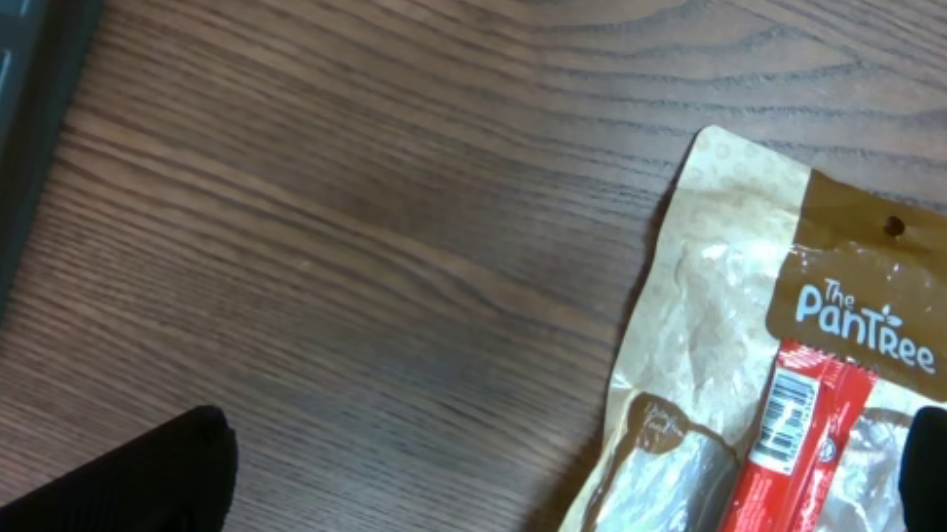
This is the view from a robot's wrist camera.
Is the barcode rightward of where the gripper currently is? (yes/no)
yes
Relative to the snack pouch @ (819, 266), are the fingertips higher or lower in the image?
lower
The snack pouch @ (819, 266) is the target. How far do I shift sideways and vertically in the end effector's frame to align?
right: 91 millimeters; down: 39 millimeters
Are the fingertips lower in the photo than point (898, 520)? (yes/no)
no
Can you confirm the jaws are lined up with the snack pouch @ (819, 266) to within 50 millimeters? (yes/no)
no
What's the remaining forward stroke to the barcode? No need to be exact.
around 93 millimeters
